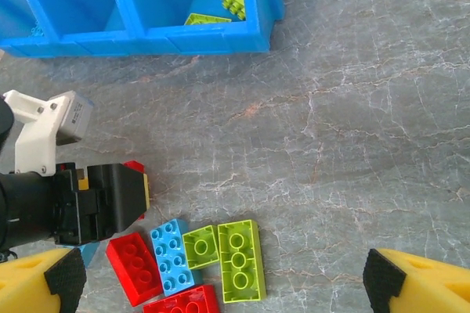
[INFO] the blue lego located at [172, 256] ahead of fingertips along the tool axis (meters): 0.14
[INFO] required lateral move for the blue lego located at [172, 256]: left
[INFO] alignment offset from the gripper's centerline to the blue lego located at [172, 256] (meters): 0.05 left, 0.14 down
